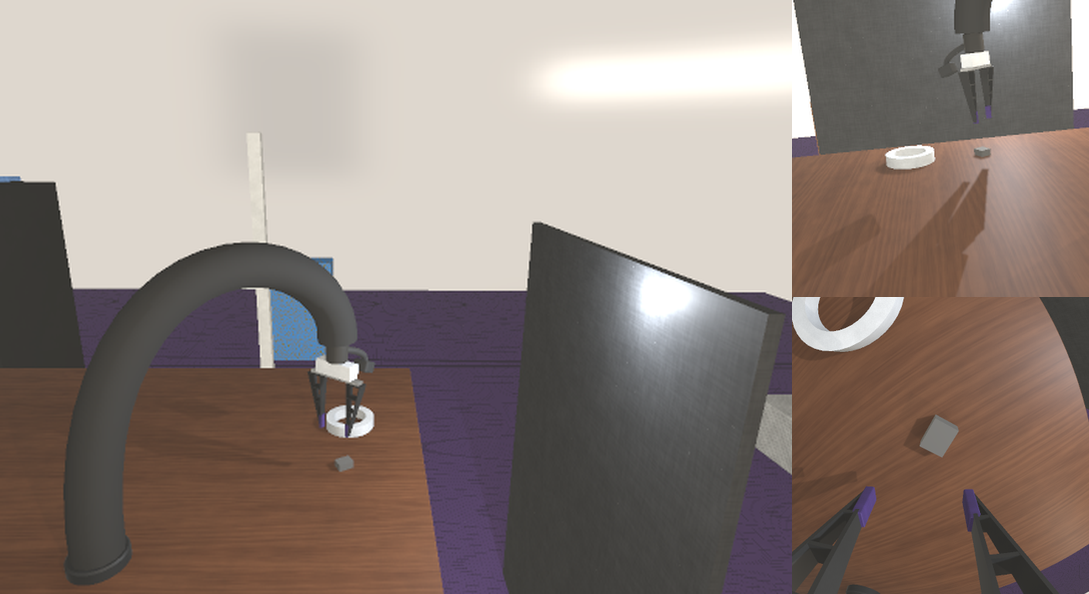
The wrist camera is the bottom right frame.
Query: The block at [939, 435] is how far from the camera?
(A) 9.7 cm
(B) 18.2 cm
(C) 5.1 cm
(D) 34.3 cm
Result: B
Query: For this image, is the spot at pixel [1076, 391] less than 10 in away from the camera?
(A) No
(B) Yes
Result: B
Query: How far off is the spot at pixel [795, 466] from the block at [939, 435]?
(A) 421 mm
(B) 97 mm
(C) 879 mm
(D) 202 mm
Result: D
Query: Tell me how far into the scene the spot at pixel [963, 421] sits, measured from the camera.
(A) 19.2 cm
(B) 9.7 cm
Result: A
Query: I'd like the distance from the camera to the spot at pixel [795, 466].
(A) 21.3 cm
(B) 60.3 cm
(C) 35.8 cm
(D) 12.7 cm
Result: A
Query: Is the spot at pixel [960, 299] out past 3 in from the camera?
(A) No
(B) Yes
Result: B
